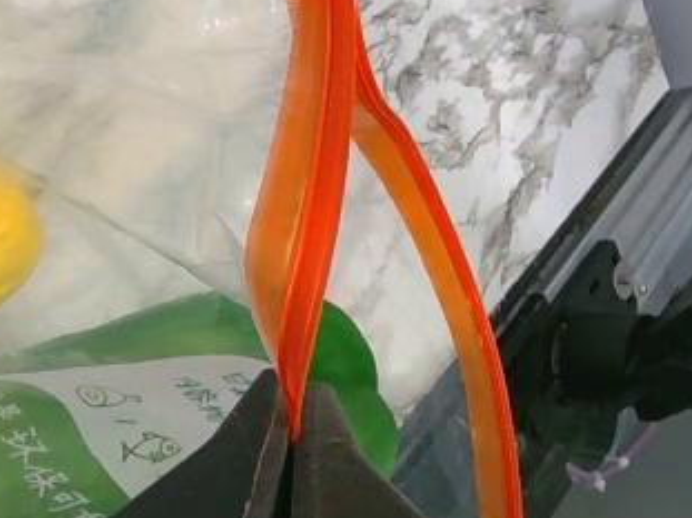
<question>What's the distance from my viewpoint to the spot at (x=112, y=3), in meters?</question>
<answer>0.377</answer>
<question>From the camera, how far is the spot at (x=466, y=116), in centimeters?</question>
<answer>54.8</answer>
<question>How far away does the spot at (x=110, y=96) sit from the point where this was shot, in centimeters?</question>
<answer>37.5</answer>
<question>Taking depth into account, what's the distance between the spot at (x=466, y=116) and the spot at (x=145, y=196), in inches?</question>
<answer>9.4</answer>
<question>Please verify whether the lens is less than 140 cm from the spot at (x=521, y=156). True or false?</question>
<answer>true</answer>
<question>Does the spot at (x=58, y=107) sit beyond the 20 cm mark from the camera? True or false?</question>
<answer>true</answer>
